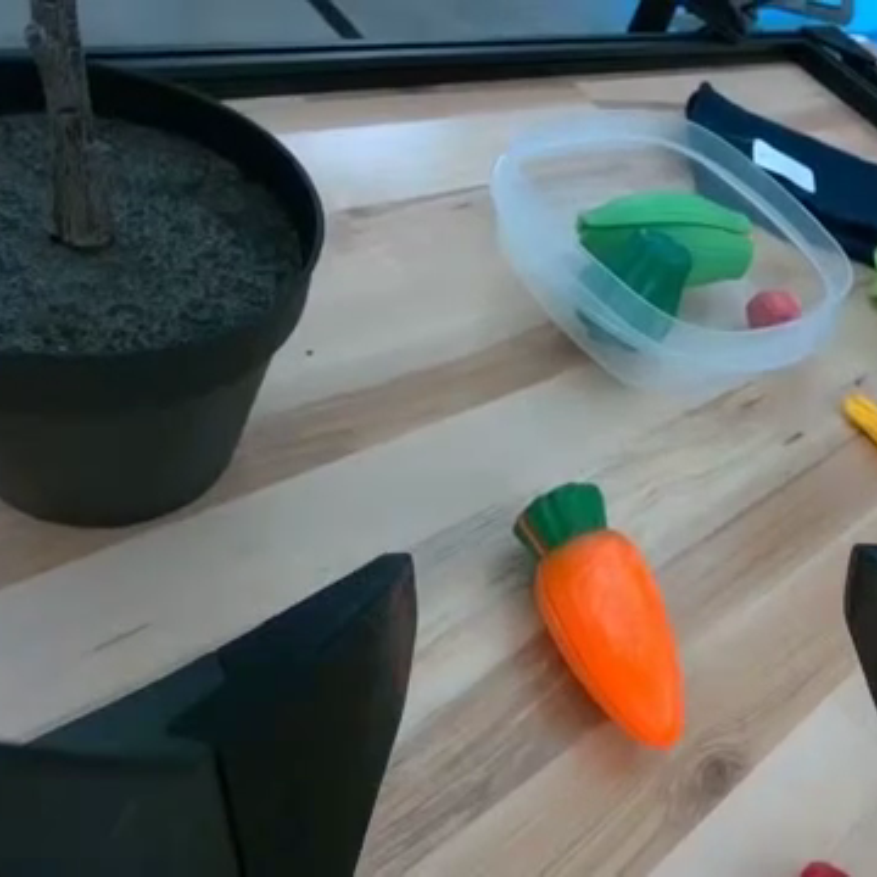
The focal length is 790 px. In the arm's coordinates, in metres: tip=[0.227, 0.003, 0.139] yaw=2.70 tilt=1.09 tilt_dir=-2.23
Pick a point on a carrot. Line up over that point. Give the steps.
Carrot: at (600, 595)
Where the gripper would land: (380, 846)
Error right in the picture: about 0.054 m
Error up in the picture: about 0.073 m
Picture right, in the arm's axes = (cos(yaw), sin(yaw)) = (cos(2.70), sin(2.70)) = (-0.904, 0.427)
Picture up, in the arm's axes = (-sin(yaw), cos(yaw)) = (-0.427, -0.904)
Move = error right * picture right + error up * picture up = 0.054 * (-0.904, 0.427) + 0.073 * (-0.427, -0.904) = (-0.080, -0.043) m
Target = tip + move = (0.227, 0.003) + (-0.080, -0.043) = (0.147, -0.040) m
Distance to move = sqrt((-0.080)^2 + (-0.043)^2) = 0.091 m
Already lined up (within 0.02 m)? 0.091 >= 0.02, so no
